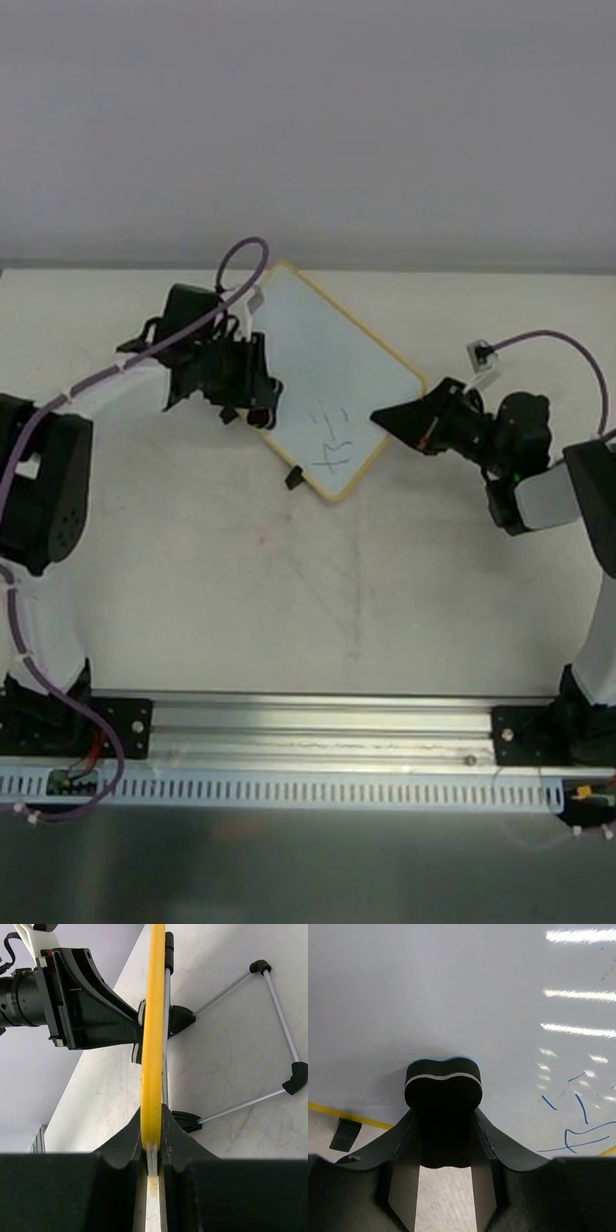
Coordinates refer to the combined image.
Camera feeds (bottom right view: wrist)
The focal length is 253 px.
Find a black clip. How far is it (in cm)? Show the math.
Position in the image: (345, 1134)
Edge pixels: (340, 1150), (351, 1120)
Size in pixels = √((351 − 340)² + (1150 − 1120)²) = 32 px
Physical size ≈ 2.1 cm
Depth = focal length × physical size / size in pixels = 253 × 2.1 / 32 = 16.6 cm
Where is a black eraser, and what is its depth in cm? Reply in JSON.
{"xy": [443, 1083], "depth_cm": 11.6}
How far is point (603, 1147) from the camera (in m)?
0.215
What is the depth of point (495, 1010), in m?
0.117
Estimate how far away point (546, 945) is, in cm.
9.9
